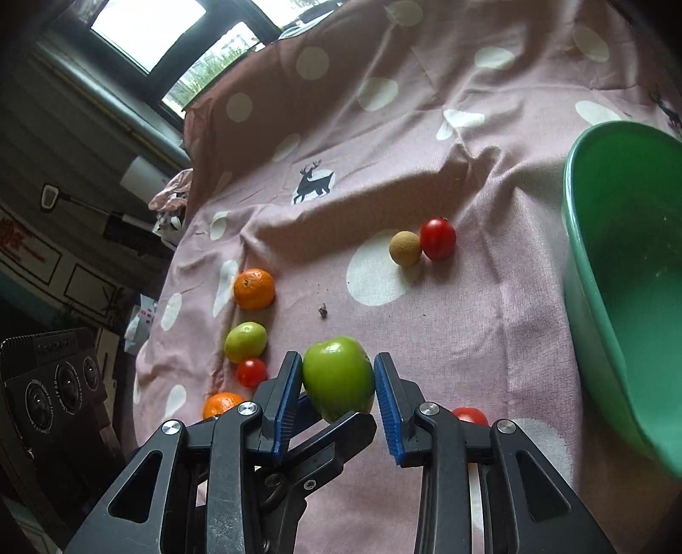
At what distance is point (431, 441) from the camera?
6.7cm

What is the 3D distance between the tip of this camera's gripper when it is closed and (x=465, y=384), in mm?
75

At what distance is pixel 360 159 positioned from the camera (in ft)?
0.947

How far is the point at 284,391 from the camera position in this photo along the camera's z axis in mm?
88

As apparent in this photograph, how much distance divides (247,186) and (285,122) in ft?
0.489

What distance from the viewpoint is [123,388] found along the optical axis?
1360mm

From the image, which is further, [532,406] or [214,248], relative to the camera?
[214,248]

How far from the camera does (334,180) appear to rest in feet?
0.976

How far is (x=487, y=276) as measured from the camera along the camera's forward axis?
0.154 meters

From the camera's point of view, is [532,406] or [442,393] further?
[442,393]

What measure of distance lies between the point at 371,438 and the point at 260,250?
0.228 m

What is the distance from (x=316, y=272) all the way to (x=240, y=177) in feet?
1.207

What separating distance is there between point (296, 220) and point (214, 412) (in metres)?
0.192

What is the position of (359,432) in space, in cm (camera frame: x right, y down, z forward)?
(0.8, 5.5, 9.3)

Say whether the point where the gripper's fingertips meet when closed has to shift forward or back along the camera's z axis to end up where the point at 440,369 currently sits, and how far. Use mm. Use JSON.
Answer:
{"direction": "forward", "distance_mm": 22}

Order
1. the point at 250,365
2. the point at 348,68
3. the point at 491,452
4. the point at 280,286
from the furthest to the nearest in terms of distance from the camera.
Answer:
the point at 348,68
the point at 280,286
the point at 250,365
the point at 491,452

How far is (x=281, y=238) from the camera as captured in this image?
264 mm

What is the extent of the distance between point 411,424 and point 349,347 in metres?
0.047

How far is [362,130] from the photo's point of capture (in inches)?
12.33

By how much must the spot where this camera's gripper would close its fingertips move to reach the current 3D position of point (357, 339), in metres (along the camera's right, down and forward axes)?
(0.012, -0.002, 0.066)

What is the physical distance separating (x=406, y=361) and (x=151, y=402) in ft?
1.316

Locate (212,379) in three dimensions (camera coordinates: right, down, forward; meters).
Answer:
(-0.121, 0.082, 0.219)

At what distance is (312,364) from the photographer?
0.109m

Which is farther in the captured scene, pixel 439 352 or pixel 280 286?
pixel 280 286

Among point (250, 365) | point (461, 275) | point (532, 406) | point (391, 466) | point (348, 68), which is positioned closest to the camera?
point (532, 406)

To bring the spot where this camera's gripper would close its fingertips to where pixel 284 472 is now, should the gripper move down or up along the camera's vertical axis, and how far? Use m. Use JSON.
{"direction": "down", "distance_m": 0.026}

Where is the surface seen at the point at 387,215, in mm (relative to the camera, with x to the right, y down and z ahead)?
(41, -66, 219)
